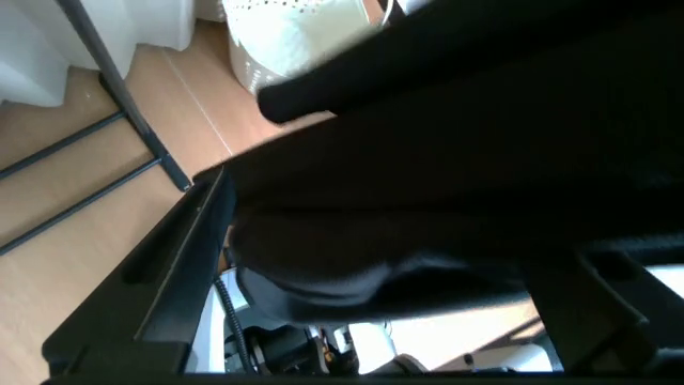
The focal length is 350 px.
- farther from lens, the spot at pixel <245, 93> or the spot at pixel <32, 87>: The spot at pixel <245, 93>
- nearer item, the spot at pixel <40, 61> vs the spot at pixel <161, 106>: The spot at pixel <40, 61>
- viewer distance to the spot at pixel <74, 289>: 96.4 centimeters
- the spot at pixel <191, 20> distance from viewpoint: 102.9 centimeters
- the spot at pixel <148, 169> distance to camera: 104.8 centimeters
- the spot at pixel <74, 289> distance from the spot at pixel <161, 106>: 58.1 centimeters
